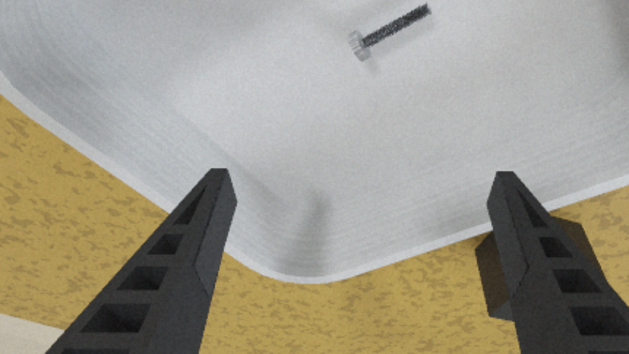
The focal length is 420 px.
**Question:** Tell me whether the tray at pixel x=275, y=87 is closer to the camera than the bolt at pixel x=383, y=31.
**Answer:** No.

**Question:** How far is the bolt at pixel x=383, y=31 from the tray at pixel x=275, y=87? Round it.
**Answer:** Around 0.04 m.

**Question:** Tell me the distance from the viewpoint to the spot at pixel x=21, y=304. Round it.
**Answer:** Around 0.29 m.

